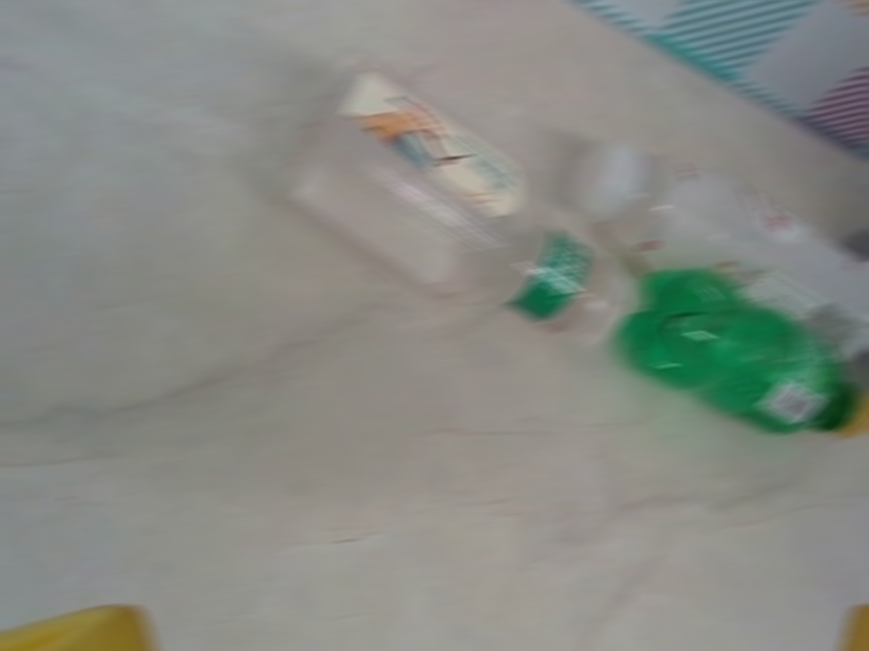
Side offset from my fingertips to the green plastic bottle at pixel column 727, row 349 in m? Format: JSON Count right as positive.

{"right_m": 0.114}

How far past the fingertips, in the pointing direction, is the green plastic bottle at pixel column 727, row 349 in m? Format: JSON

{"estimate_m": 0.245}

